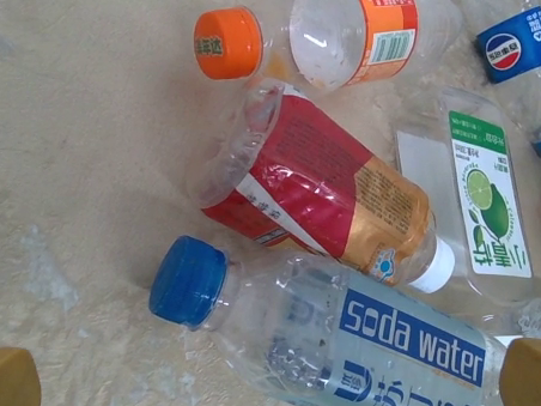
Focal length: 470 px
> For the blue-labelled bottle located at (x=506, y=19) to have a larger x coordinate than the orange cap located at (x=226, y=34), which way must the x-axis increase across the image: left or right?
Right
> If the two objects were actually the same size, which would look bigger in the image, the blue-labelled bottle located at (x=506, y=19) or the orange cap located at (x=226, y=34)?
The orange cap
> Starting at the blue-labelled bottle located at (x=506, y=19) in the picture, which horizontal direction leads toward the orange cap located at (x=226, y=34), left or right?
Left
> Making a collage where they overlap and the real depth order is kept, which of the orange cap located at (x=226, y=34) or the blue-labelled bottle located at (x=506, y=19) goes in front?
The orange cap
